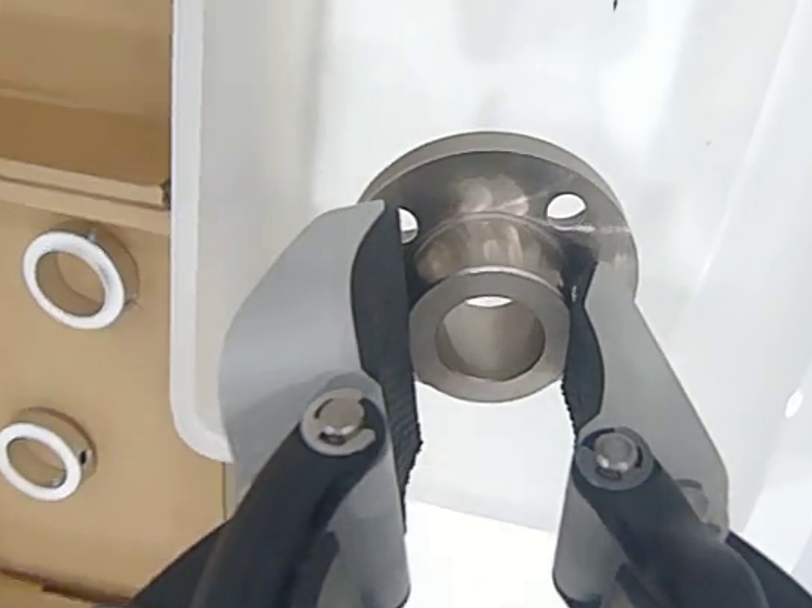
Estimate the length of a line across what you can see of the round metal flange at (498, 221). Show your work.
Physical size ≈ 4.8 cm
Edge pixels: (471, 132), (547, 383)
Size in the image = √((547 − 471)² + (383 − 132)²) = 262 px
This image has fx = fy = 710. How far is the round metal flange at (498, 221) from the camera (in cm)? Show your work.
Depth = focal length × physical size ÷ size in the image = 710 × 4.8 ÷ 262 = 13.0 cm
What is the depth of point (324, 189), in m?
0.304
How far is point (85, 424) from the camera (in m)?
0.376
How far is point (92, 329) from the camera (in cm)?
34.9
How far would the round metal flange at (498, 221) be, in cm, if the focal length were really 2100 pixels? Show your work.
Depth = focal length × physical size ÷ size in the image = 2100 × 4.8 ÷ 262 = 38.5 cm
